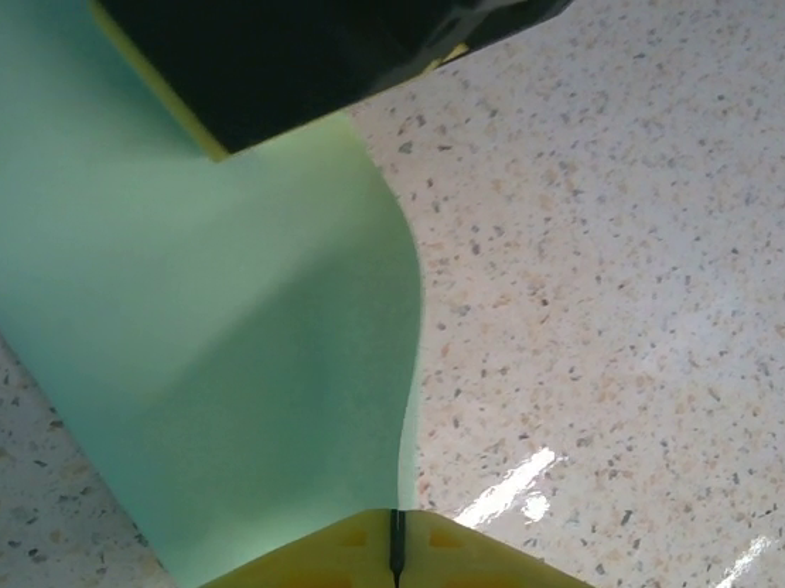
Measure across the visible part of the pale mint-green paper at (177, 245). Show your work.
Physical size ≈ 9.8 cm
Edges: (19, 355), (349, 126)
Size in the image = √((349 − 19)² + (355 − 126)²) = 402 px
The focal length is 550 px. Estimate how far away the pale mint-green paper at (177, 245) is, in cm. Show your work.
Depth = focal length × physical size ÷ size in the image = 550 × 9.8 ÷ 402 = 13.4 cm
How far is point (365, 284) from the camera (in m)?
0.148
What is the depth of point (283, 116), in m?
0.084
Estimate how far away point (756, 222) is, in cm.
20.1
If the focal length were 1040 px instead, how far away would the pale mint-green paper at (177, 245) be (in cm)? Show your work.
Depth = focal length × physical size ÷ size in the image = 1040 × 9.8 ÷ 402 = 25.4 cm
